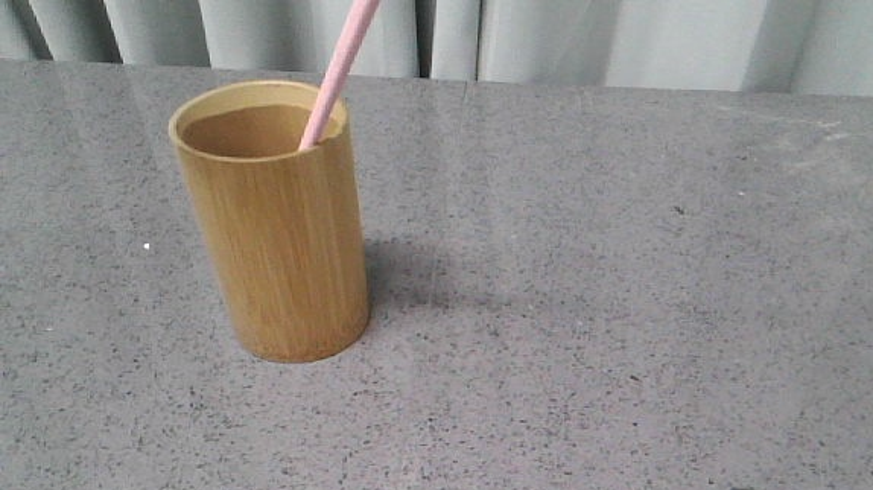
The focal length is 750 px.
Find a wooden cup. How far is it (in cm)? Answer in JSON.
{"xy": [276, 206], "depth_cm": 34.3}
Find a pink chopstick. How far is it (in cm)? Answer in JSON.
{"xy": [320, 110], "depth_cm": 32.5}
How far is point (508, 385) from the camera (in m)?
0.411
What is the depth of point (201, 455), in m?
0.374
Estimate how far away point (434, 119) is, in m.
0.623
